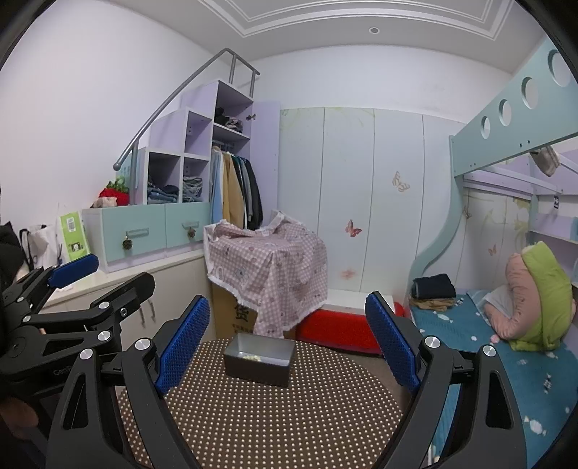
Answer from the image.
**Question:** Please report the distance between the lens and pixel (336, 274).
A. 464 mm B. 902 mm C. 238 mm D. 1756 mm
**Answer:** D

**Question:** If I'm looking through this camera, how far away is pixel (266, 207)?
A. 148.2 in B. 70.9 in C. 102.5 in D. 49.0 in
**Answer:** B

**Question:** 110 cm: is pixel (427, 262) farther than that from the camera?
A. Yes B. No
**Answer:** A

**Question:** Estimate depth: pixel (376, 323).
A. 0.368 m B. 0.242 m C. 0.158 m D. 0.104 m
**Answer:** D

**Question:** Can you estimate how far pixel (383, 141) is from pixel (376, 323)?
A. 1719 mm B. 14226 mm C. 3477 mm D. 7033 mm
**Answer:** A

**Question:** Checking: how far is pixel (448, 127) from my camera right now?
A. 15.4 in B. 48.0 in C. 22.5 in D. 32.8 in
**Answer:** B

